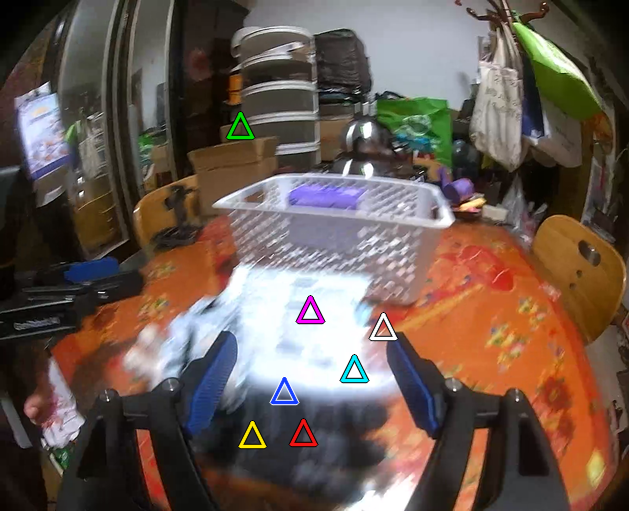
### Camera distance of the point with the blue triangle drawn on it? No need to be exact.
18 centimetres

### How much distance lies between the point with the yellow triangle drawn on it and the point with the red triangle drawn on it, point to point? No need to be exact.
4 centimetres

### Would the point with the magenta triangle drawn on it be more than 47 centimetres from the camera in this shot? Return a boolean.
False

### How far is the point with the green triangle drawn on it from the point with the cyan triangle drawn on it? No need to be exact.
125 centimetres

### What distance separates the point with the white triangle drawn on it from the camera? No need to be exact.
27 centimetres

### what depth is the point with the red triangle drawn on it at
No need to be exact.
16 centimetres

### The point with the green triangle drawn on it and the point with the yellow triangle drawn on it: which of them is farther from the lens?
The point with the green triangle drawn on it

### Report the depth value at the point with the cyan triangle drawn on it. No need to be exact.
19 centimetres

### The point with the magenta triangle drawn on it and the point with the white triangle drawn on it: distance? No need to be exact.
10 centimetres

